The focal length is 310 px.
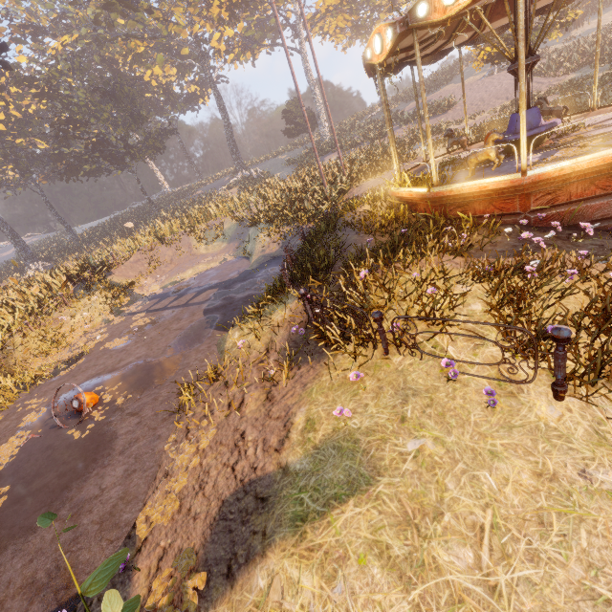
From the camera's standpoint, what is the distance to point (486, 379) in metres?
3.76

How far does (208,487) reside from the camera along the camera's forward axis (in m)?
4.23

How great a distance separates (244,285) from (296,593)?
33.9 ft

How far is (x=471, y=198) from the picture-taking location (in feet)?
24.3

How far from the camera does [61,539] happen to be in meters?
4.44

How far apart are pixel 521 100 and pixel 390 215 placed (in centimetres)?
391

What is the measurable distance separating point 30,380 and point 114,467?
7.55 metres

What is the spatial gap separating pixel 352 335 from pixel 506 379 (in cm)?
218

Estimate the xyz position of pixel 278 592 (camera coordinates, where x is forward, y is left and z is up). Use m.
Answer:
(2.71, 0.24, -2.54)

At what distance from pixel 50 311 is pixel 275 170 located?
111 ft

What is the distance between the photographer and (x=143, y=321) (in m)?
12.3

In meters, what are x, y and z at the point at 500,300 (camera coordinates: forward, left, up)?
(4.64, -2.95, 0.08)

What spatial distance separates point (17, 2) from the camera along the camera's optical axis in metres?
46.6

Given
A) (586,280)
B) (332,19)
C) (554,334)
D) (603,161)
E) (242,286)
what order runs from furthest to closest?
(332,19)
(242,286)
(603,161)
(586,280)
(554,334)

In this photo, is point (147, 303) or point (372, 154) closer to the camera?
point (147, 303)

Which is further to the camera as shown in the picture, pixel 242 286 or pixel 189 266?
pixel 189 266

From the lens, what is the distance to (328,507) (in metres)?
3.14

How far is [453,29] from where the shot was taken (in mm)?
9039

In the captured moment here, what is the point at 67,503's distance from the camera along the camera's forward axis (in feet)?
16.5

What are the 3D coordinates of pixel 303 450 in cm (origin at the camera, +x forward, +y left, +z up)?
(394, 3, -186)

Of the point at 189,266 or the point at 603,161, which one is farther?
the point at 189,266

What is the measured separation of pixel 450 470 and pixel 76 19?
63844 millimetres

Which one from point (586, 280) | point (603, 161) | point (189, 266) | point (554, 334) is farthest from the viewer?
point (189, 266)
